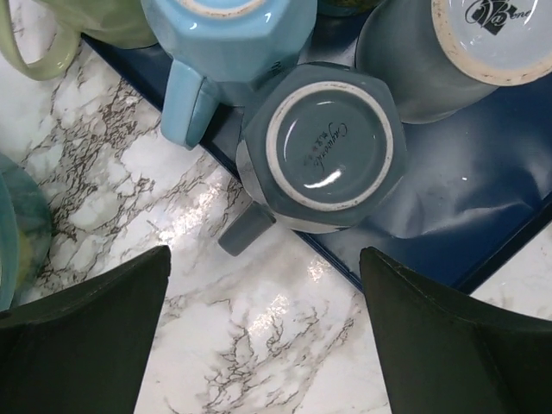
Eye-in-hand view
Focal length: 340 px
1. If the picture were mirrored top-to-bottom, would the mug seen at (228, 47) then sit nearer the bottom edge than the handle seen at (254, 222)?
Yes.
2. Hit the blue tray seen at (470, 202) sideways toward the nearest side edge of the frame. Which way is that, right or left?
Right.
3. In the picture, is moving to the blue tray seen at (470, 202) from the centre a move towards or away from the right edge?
Towards.
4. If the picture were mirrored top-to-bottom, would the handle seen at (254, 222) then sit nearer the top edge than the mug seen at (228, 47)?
Yes.
